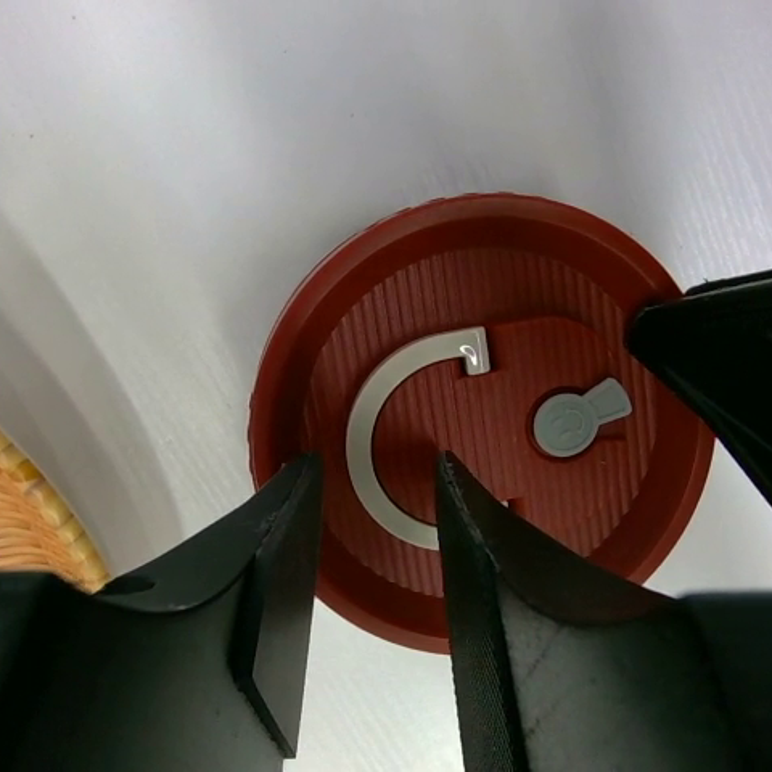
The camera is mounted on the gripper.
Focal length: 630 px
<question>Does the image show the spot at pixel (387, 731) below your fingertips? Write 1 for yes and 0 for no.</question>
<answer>1.</answer>
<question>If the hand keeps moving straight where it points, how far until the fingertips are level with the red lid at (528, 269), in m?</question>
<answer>0.035 m.</answer>
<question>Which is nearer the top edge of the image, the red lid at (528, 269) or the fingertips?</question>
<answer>The red lid at (528, 269).</answer>
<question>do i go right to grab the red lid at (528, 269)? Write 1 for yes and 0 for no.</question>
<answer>1</answer>
